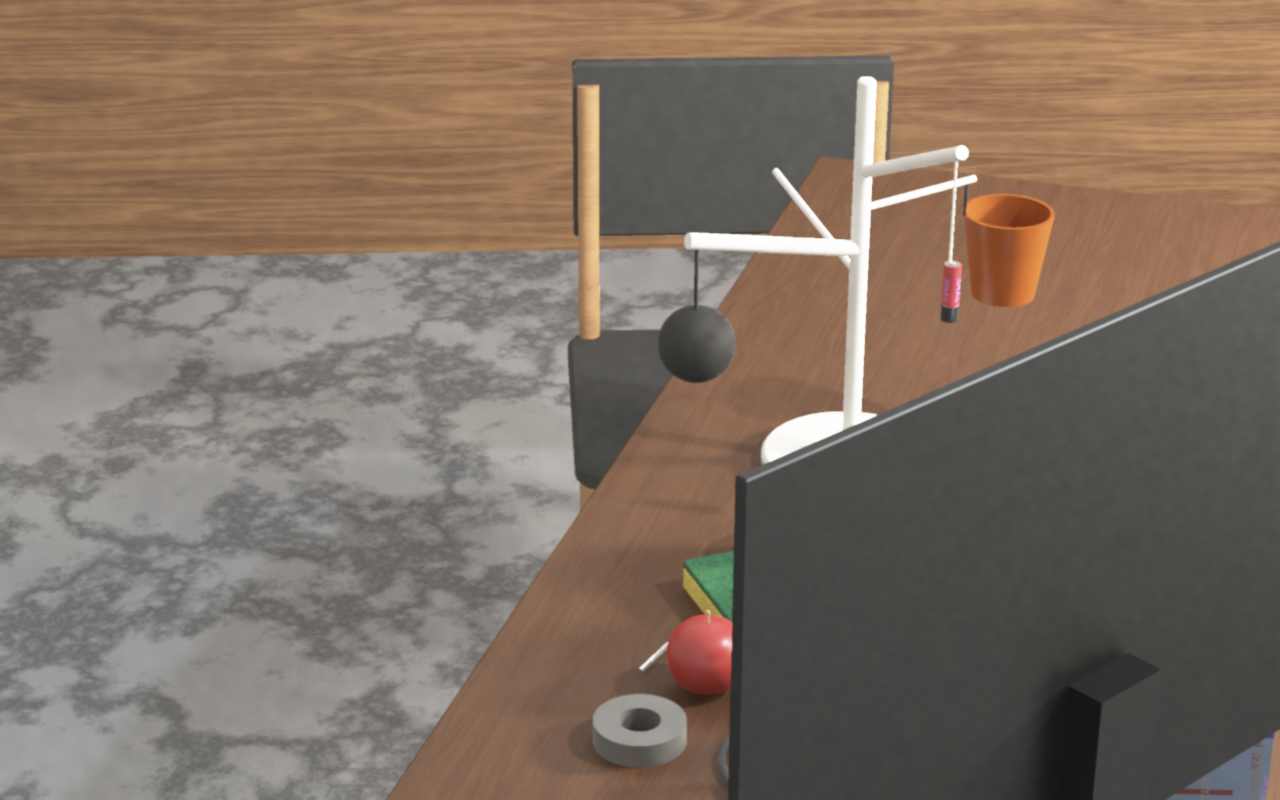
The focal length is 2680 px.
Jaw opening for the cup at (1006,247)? 0.07 m
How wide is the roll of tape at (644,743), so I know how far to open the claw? 0.07 m
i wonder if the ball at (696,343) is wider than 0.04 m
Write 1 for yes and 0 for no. 1
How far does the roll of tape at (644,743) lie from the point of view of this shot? 1.98 m
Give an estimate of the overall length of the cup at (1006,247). 0.10 m
